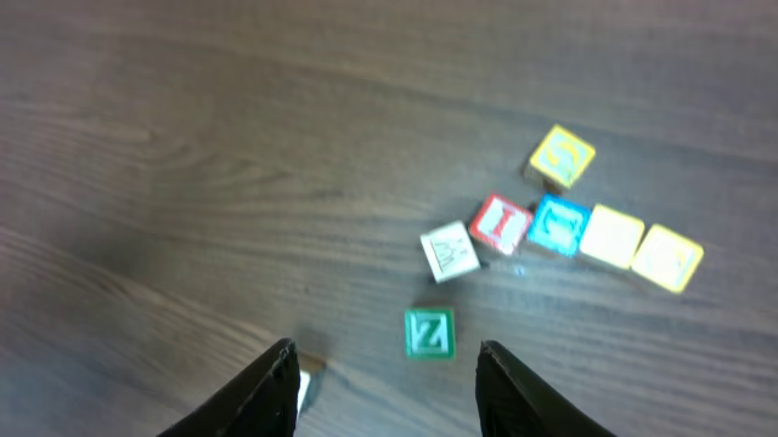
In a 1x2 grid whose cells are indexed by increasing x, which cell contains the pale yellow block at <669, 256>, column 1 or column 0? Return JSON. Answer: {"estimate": "column 1"}
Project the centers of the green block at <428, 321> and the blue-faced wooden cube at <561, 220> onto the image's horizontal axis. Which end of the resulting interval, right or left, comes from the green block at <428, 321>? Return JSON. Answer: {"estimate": "left"}
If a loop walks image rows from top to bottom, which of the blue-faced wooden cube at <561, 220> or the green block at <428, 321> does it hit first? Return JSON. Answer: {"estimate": "the blue-faced wooden cube"}
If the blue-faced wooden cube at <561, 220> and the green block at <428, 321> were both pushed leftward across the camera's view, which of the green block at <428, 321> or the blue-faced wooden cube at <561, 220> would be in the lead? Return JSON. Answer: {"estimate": "the green block"}
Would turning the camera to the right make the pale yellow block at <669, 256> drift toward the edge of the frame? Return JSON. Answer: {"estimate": "no"}
